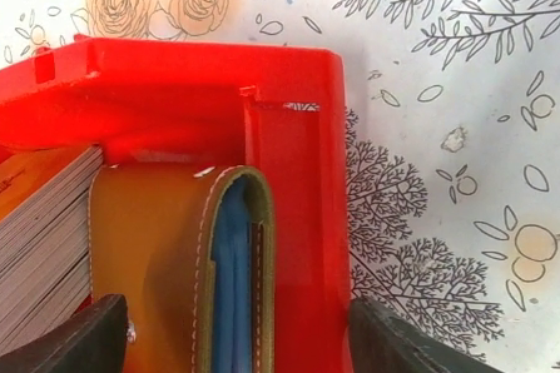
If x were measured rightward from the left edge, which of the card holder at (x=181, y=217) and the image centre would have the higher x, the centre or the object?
The centre

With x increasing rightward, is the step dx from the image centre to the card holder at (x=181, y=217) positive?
No

